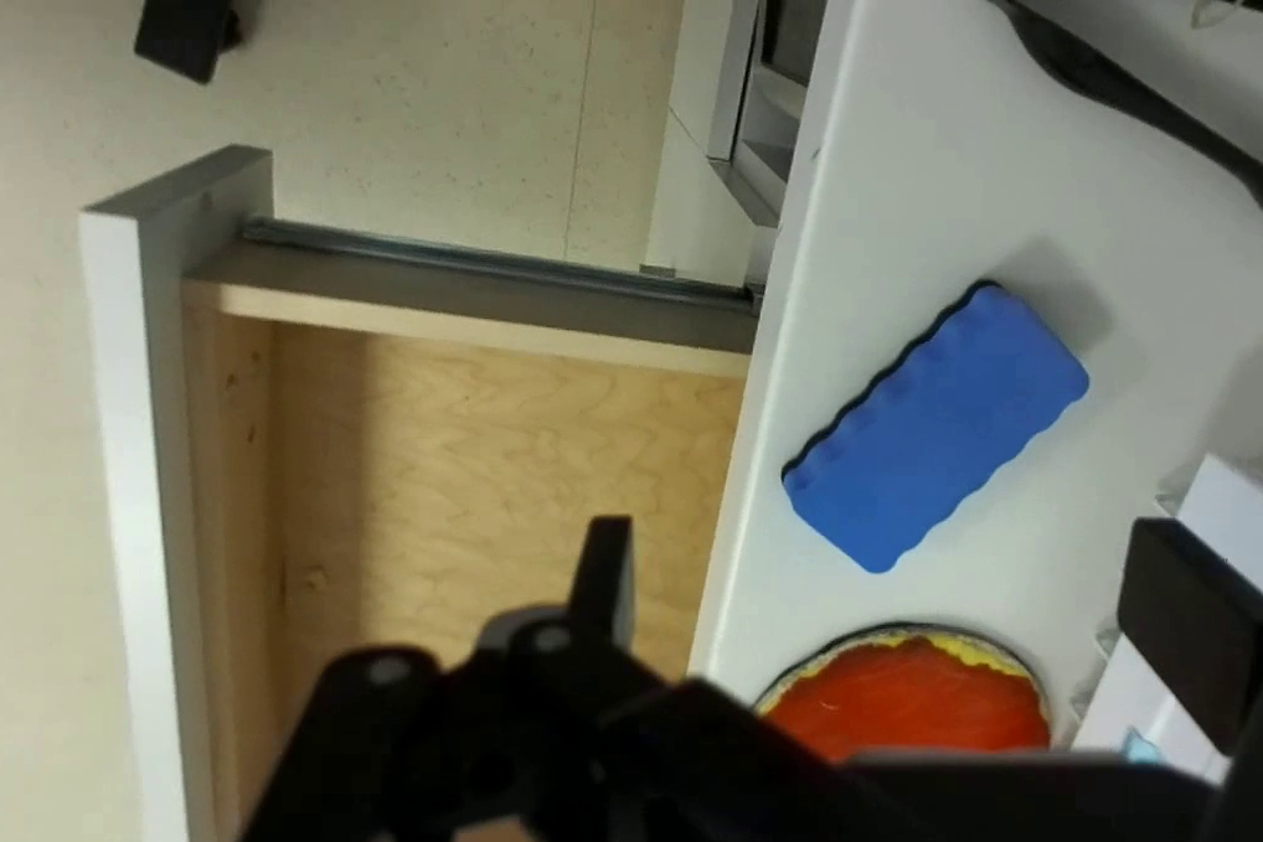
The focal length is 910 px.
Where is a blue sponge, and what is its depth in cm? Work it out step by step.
Position in the image: (981, 382)
Edge pixels: (819, 531), (1044, 325)
Apparent span = sqrt((1044 - 819)**2 + (531 - 325)**2) = 305 px
Actual span ~ 10.2 cm
Distance = focal length * actual span / apparent span = 910 * 10.2 / 305 = 30.4 cm
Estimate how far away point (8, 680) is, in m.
1.279
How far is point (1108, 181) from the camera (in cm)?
30.8
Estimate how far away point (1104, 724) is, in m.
0.358
